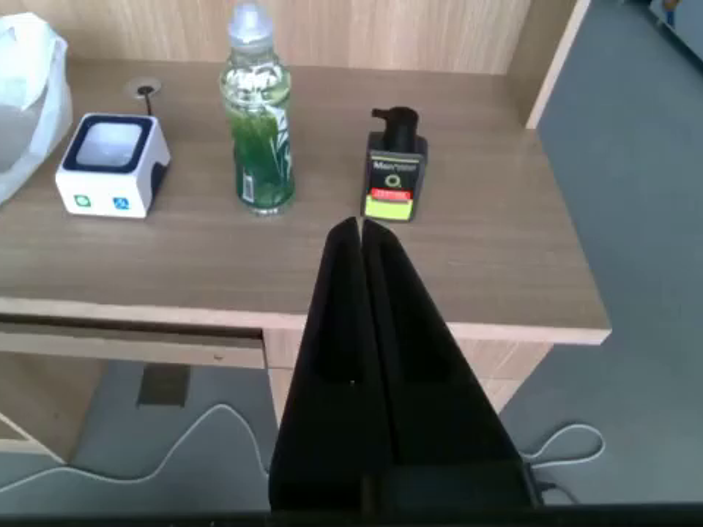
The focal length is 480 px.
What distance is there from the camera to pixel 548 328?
0.515 m

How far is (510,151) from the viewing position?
0.679 metres

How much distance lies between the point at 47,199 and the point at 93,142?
0.094 meters

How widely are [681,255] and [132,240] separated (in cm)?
180.9

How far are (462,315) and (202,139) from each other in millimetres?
404

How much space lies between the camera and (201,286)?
49.7 centimetres

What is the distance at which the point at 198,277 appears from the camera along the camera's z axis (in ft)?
1.653

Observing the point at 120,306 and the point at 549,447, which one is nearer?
the point at 120,306

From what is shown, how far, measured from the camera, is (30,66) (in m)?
0.619

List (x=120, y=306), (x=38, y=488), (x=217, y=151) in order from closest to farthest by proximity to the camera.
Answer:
1. (x=120, y=306)
2. (x=217, y=151)
3. (x=38, y=488)

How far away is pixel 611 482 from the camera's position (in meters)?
1.251

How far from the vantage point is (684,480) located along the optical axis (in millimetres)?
1273

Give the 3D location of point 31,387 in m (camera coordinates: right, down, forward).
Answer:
(-0.645, 0.250, 0.917)

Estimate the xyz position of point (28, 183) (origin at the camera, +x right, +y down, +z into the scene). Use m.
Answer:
(-0.400, -0.099, 0.563)

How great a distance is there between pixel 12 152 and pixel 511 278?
0.642 m

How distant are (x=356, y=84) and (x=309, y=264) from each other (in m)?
0.341

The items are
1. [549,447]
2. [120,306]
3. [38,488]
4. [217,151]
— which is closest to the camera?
[120,306]

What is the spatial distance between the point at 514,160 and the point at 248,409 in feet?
2.655

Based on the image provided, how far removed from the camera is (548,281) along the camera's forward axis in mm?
552

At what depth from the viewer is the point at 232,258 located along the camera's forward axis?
52.3cm

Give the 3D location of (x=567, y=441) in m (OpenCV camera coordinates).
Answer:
(0.573, 0.475, 1.312)

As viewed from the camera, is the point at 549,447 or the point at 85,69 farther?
the point at 549,447

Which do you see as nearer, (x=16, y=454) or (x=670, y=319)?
(x=16, y=454)
